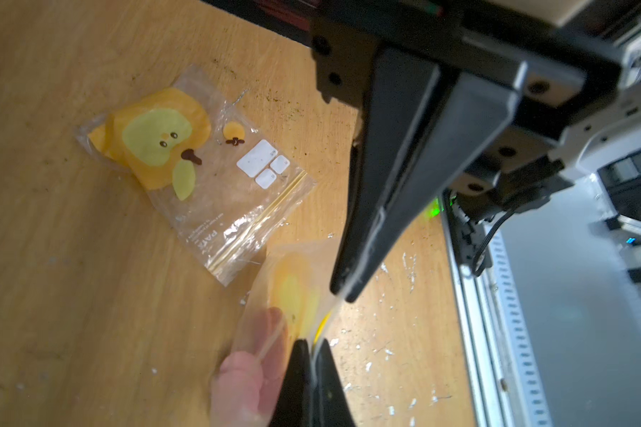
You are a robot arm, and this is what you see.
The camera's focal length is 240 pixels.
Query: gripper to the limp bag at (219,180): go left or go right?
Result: Left.
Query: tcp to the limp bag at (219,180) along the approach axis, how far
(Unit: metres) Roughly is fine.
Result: Around 0.22 m.
